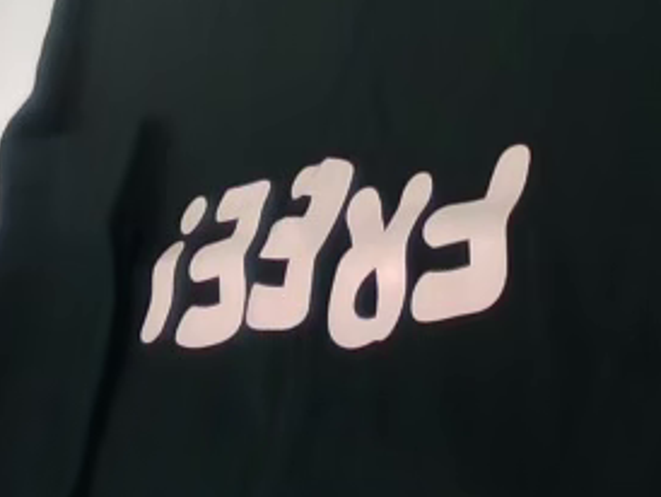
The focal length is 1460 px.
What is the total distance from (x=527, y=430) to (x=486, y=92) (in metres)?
0.10

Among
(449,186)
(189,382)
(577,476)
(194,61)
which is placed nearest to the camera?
(577,476)

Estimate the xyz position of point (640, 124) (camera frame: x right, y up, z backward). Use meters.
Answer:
(0.072, 0.029, -0.333)

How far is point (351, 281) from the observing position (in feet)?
1.31

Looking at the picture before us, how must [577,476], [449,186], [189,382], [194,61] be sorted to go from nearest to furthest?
[577,476], [449,186], [189,382], [194,61]

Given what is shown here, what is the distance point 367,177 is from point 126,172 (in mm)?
134

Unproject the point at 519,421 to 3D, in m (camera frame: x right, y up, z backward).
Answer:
(0.043, -0.039, -0.330)

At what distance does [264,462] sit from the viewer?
1.317 ft

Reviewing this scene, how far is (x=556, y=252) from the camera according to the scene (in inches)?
13.41

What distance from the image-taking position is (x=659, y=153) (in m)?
0.33

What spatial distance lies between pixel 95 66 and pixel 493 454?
31.1cm

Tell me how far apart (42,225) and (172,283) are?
8.8 centimetres

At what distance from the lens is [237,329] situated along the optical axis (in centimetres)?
43.8

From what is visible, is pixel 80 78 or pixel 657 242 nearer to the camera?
pixel 657 242

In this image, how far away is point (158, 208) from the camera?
0.51 metres

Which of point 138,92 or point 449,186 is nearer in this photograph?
point 449,186

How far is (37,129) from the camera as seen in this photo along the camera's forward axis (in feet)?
1.91

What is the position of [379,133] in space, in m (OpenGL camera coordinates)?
(0.014, 0.033, -0.417)

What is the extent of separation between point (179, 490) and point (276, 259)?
7.1 cm

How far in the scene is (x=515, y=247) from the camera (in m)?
0.35

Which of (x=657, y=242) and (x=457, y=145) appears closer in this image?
(x=657, y=242)

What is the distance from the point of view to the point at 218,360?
1.441 ft

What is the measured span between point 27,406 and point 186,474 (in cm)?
10.3
